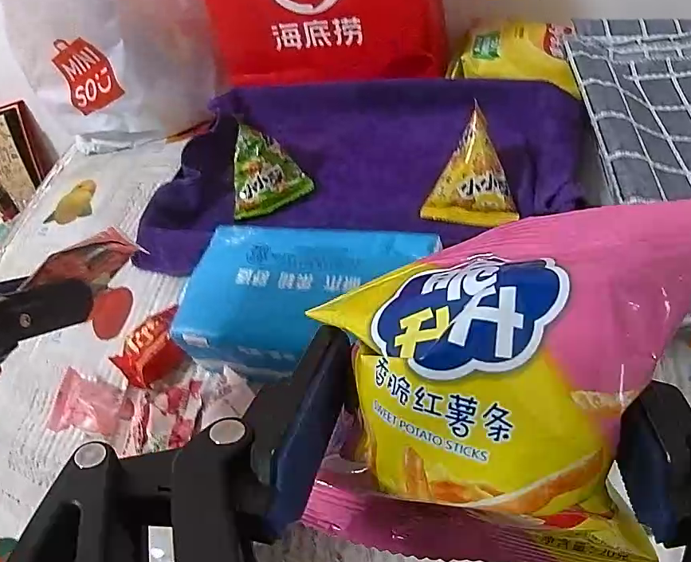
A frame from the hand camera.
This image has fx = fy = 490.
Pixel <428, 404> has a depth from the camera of 89 mm.
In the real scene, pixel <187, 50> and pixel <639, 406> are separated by 531 mm, point to point.
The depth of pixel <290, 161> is 407 mm.
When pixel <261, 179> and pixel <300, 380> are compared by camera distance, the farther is pixel <261, 179>.
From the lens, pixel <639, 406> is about 80 mm away.
